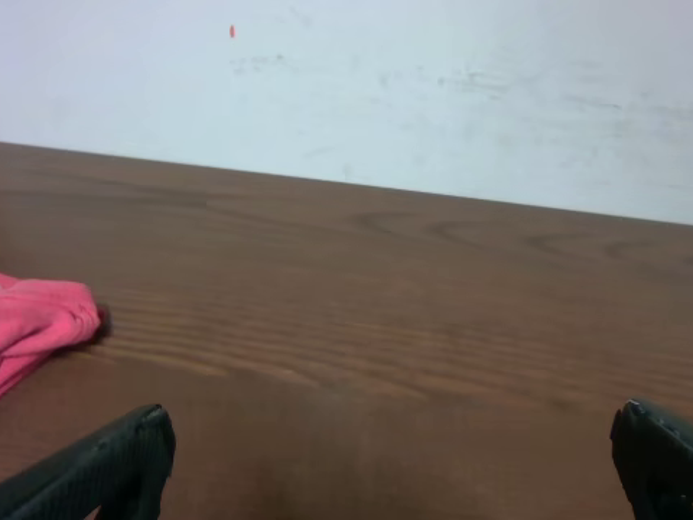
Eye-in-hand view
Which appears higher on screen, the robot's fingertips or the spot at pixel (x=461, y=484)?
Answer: the robot's fingertips
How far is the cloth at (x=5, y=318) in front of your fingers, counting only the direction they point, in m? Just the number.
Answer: 0.168
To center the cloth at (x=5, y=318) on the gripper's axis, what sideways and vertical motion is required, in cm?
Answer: 23.8 to the left and 8.5 down
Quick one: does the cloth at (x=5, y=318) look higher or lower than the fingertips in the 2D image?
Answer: higher
